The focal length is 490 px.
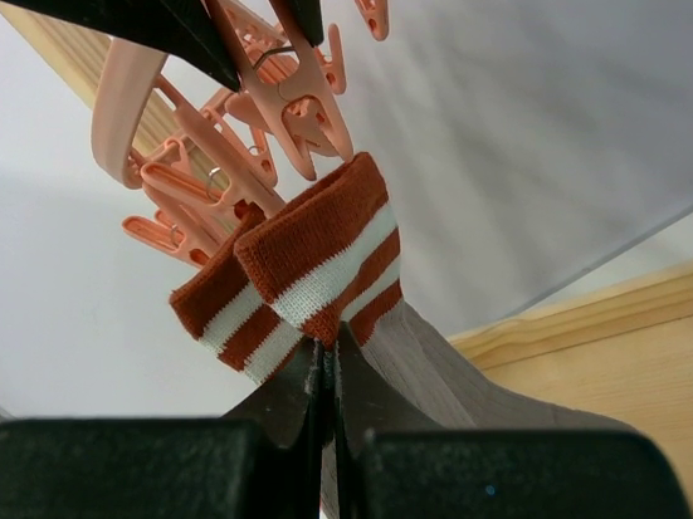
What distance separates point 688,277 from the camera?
1.355ft

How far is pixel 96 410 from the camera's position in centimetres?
71.9

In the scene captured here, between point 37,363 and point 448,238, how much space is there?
60.0cm

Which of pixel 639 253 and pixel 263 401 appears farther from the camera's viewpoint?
pixel 639 253

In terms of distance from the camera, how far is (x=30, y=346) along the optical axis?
26.57 inches

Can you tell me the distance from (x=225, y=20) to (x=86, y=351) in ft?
2.21

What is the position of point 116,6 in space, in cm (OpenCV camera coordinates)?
(-4.3, -4.7, 9.0)

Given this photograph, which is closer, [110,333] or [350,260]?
[350,260]

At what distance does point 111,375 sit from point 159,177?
0.60m

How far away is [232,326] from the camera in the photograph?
0.524ft

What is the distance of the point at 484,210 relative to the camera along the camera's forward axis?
1.891 feet

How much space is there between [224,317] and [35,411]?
2.437 feet

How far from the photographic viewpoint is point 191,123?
16.7cm

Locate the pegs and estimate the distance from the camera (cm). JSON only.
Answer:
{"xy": [267, 116], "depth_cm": 13.4}

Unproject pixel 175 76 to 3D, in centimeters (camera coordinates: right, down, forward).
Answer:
(-16.6, -17.8, 47.5)

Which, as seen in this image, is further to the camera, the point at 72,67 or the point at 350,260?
the point at 72,67

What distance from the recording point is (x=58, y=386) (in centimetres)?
70.3

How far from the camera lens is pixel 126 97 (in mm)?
164
